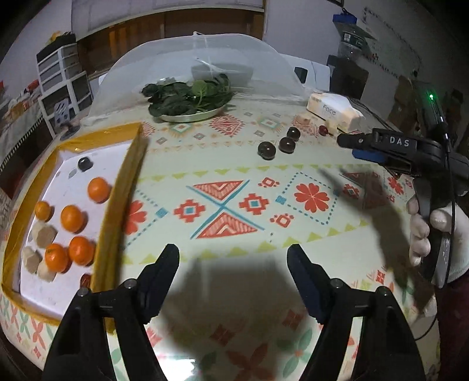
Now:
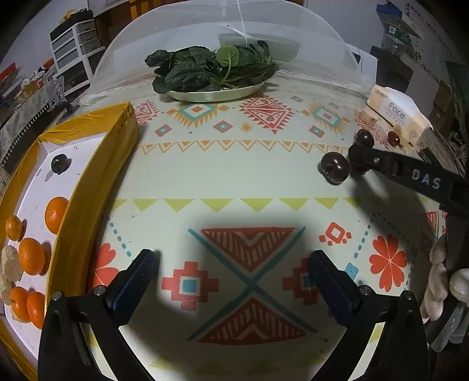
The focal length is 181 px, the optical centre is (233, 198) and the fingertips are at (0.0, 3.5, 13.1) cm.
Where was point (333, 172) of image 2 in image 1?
[264, 152]
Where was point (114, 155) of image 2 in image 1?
[135, 155]
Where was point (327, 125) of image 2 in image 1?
[268, 129]
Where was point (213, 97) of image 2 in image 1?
[191, 118]
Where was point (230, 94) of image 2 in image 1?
[202, 116]
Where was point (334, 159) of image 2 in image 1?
[264, 145]
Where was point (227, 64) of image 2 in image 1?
[199, 94]
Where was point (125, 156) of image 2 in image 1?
[140, 156]
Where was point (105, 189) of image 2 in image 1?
[132, 174]
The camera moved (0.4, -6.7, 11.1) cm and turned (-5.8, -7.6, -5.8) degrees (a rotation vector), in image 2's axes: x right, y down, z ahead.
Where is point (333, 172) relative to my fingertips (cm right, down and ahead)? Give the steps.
In image 1: (264, 152)
Lens distortion: large, but it mostly cancels out here
Without the rotation = (264, 152) rotated by (5.8, 7.6, 5.8) degrees = (297, 135)
Disparity in y = 135 − 172 = -37 px
Pixels from centre = 135 − 198 = -63 px
Depth = (focal length × move down − pixels from centre × move ahead) ÷ disparity = (181 × (-6.7) − (-63) × 11.1) ÷ (-37) = (-1212.7 − (-699.3)) ÷ (-37) = -513.4 ÷ (-37) = 13.9 cm
Right of the camera ≈ 8.7 cm
Down from the camera ≈ -2.3 cm
Offset = (right, down, depth) − fingertips = (8.7, -2.3, 13.9) − (0.0, 3.5, 13.1) = (8.7, -5.8, 0.8) cm
Between the fingers? no
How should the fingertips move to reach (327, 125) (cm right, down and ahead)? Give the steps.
In image 1: (268, 129)
Lens distortion: too large to triangulate
Estimated depth ≈ 20.3 cm
Right of the camera ≈ 12.6 cm
Down from the camera ≈ -9.7 cm
Offset = (right, down, depth) − fingertips = (12.6, -9.7, 20.3) − (0.0, 3.5, 13.1) = (12.6, -13.2, 7.2) cm
Between the fingers? no
